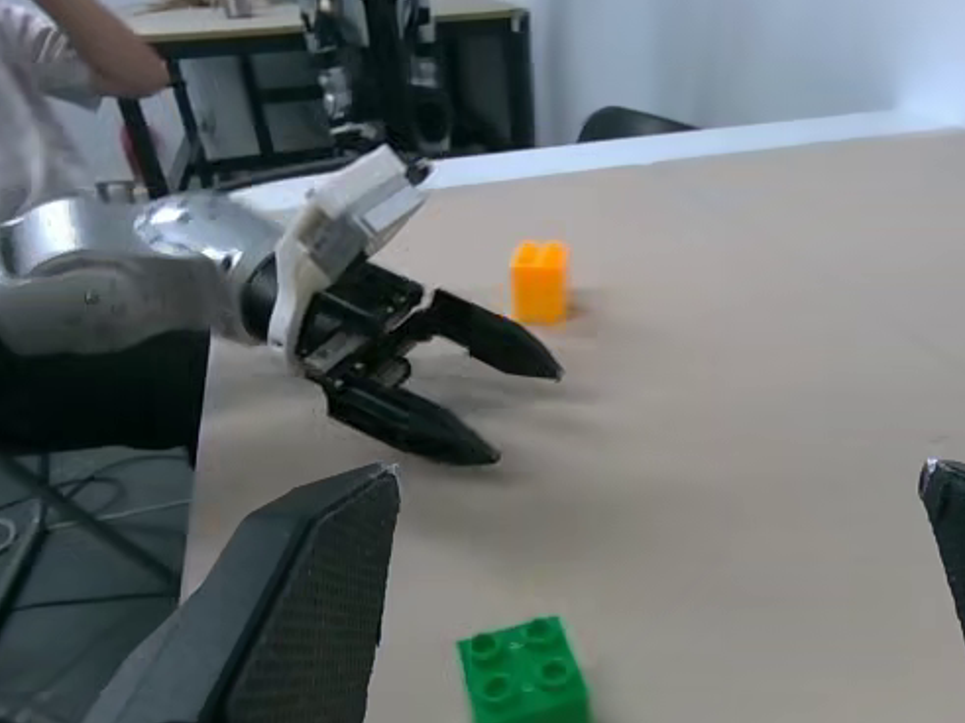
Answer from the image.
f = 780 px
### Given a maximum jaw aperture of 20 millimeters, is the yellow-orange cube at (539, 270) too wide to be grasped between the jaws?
yes

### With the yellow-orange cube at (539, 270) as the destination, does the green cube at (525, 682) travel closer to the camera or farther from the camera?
farther

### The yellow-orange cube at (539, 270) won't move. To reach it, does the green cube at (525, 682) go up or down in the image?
up

